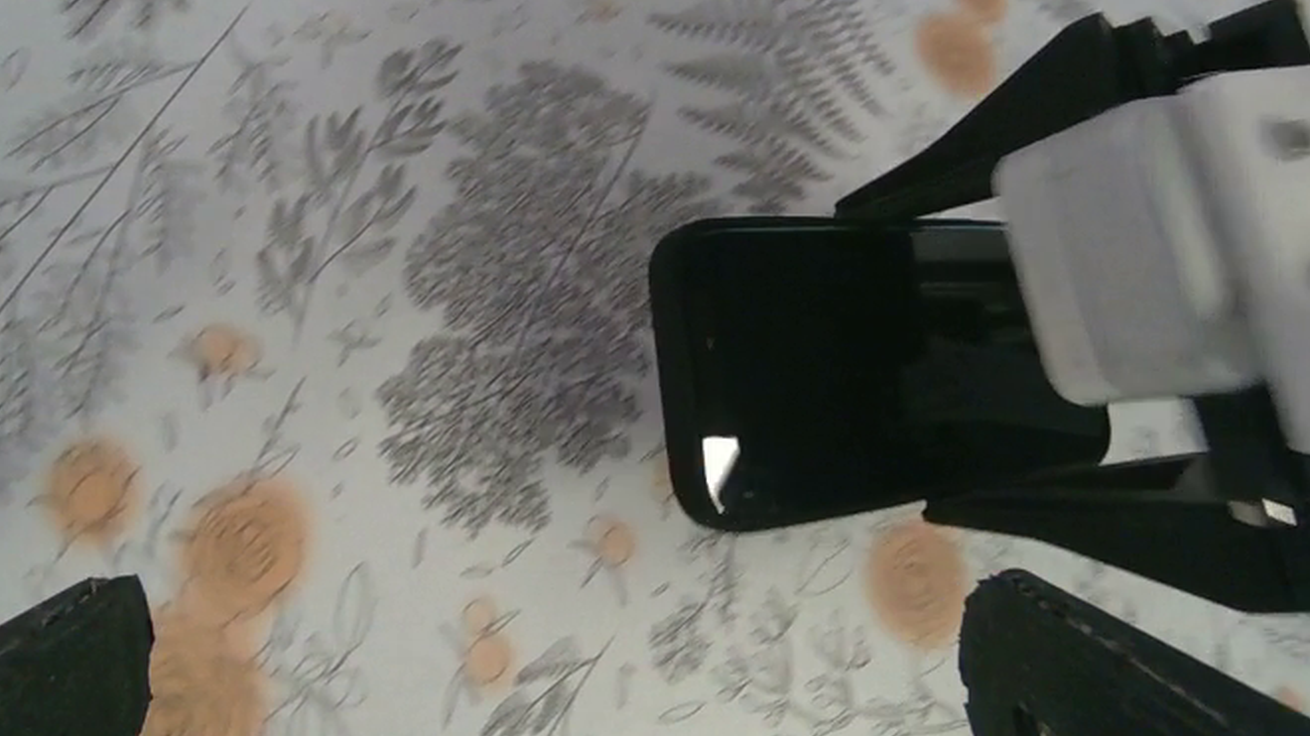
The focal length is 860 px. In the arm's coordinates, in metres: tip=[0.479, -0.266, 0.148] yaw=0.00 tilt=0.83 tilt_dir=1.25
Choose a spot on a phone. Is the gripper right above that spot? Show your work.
Phone: at (856, 389)
Where the gripper would land: (378, 621)
Gap right in the image ~ 0.104 m
Gap up in the image ~ 0.053 m
Image right, in the arm's axes = (cos(yaw), sin(yaw)) = (cos(0.00), sin(0.00)) = (1.000, 0.000)
Image up, in the arm's axes = (-sin(yaw), cos(yaw)) = (0.000, 1.000)
Move = gap right * image right + gap up * image up = 0.104 * (1.000, 0.000) + 0.053 * (0.000, 1.000) = (0.104, 0.053) m
New position = tip + move = (0.479, -0.266) + (0.104, 0.053) = (0.583, -0.213) m
Distance to move = sqrt(0.104**2 + 0.053**2) = 0.117 m
Lined up (within 0.02 m)? 0.117 >= 0.02, so no
